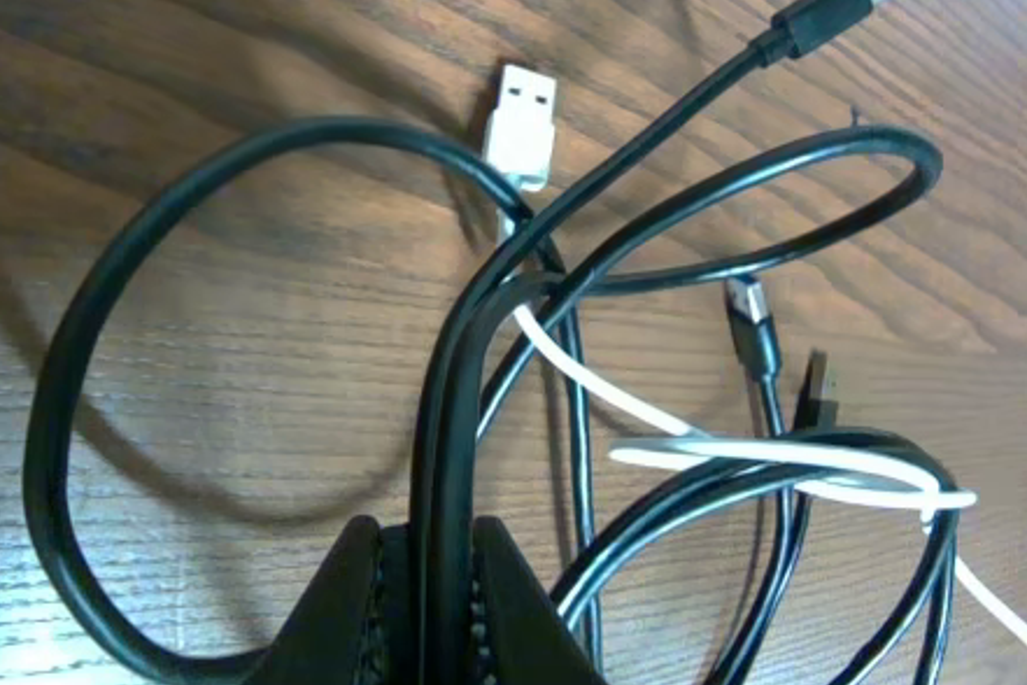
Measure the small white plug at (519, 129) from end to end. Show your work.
True size ≈ 2.5 cm
Endpoints: (512, 183), (529, 70)
Size in pixels = √((529 − 512)² + (183 − 70)²) = 114 px
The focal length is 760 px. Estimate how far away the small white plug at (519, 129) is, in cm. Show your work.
Distance from the camera = focal length × true size ÷ size in pixels = 760 × 2.5 ÷ 114 = 16.7 cm
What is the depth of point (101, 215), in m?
0.124
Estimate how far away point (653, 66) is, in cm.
19.3
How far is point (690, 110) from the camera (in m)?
0.175
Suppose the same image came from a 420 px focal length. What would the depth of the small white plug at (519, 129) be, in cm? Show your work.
Distance from the camera = focal length × true size ÷ size in pixels = 420 × 2.5 ÷ 114 = 9.2 cm
